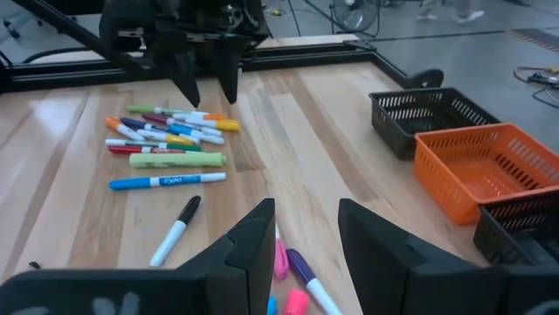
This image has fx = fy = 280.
[request] For the spot at (525, 147) and the spot at (4, 91), whose distance to the camera is larger? Use a full sentence.
[reply] From the camera's viewpoint, the farther of the spot at (525, 147) and the spot at (4, 91) is the spot at (4, 91).
[request] Need depth of the spot at (306, 19) from the camera. I need it in centimetres. Round it. Use a full sentence.
[reply] The range from the camera to the spot at (306, 19) is 347 centimeters.
[request] Which one is more distant from the lens: the spot at (468, 52) or the spot at (258, 158)? Use a full sentence.
[reply] Seen from the camera, of the spot at (468, 52) and the spot at (258, 158) the further one is the spot at (468, 52).
[request] From this vantage point, how far off is the spot at (318, 190), in centimetres? Round it. Use a full sentence.
[reply] Along the camera's viewing axis, the spot at (318, 190) is 35 centimeters out.
[request] Report the depth value at the spot at (53, 220). I need it in centimetres. Round it. Use a full sentence.
[reply] Seen from the camera, the spot at (53, 220) lies at a depth of 30 centimeters.
[request] Give the 3D distance separating the spot at (306, 19) and the spot at (525, 147). I need it in centimetres. Round it. Use a full sentence.
[reply] Between the spot at (306, 19) and the spot at (525, 147), the distance is 354 centimeters.
